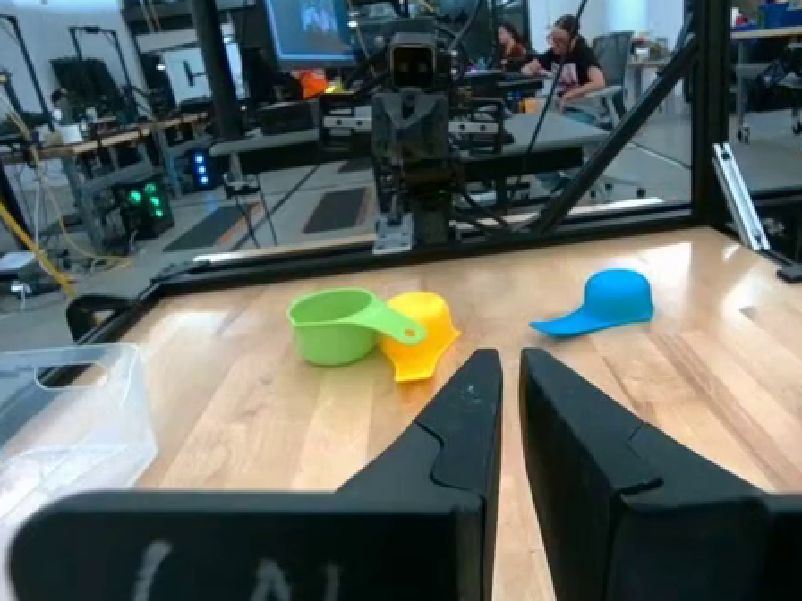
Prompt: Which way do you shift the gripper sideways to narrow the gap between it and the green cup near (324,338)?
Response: left

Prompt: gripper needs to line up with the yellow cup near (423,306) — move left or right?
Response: left

